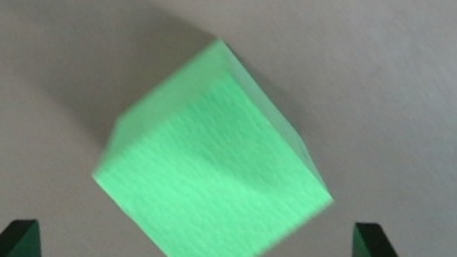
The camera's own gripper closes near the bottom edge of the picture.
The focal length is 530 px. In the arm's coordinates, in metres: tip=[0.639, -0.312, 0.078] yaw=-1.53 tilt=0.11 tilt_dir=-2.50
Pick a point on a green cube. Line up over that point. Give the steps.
Green cube: pixel (210, 183)
Spot straight below the gripper: (196, 219)
Error right in the image ~ 0.006 m
Error up in the image ~ 0.013 m
Image right, in the arm's axes = (cos(yaw), sin(yaw)) = (cos(-1.53), sin(-1.53)) = (0.041, -0.999)
Image up, in the arm's axes = (-sin(yaw), cos(yaw)) = (0.999, 0.041)
Move = error right * image right + error up * image up = 0.006 * (0.041, -0.999) + 0.013 * (0.999, 0.041) = (0.013, -0.005) m
Goal = tip + move = (0.639, -0.312) + (0.013, -0.005) = (0.652, -0.317) m
Distance to move = sqrt(0.013**2 + (-0.005)**2) = 0.014 m
Lined up to begin with (within 0.02 m)? 0.014 < 0.02, so yes
